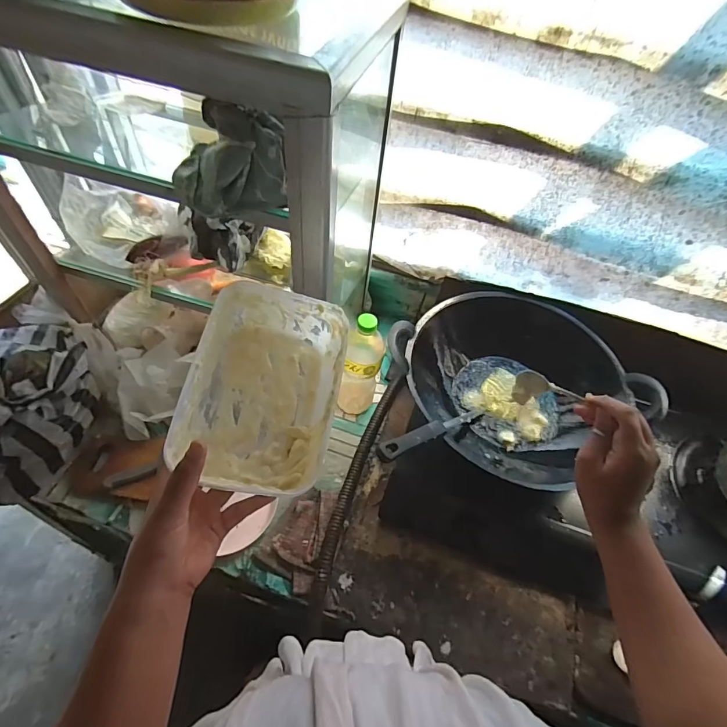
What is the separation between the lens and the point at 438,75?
1.895 ft

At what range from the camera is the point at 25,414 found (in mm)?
620

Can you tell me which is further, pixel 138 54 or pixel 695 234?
pixel 695 234

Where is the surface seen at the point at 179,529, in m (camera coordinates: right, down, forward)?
(-0.144, 0.130, 0.331)

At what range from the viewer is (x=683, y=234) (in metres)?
0.620

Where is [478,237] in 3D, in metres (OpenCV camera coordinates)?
(0.207, -0.227, 0.759)

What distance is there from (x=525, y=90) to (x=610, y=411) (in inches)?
17.08

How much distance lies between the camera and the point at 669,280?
2.241 ft

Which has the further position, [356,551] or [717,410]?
[717,410]

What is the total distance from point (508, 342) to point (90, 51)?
674mm

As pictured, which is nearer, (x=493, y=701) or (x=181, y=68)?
(x=493, y=701)

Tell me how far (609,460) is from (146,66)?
580 mm

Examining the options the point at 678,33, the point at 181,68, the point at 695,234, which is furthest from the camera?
the point at 695,234

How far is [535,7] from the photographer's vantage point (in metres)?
0.487

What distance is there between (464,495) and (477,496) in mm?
21

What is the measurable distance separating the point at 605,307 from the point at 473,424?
0.336 meters

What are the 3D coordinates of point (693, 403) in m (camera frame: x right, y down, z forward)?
(0.597, 0.072, 0.763)

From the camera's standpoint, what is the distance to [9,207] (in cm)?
58.6

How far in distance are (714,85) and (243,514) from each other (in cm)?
69.5

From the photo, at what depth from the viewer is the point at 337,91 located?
359 millimetres

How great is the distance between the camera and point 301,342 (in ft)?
1.642

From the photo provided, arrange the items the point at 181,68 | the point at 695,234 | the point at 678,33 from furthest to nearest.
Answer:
the point at 695,234, the point at 678,33, the point at 181,68

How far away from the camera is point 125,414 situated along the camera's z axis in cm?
74.2
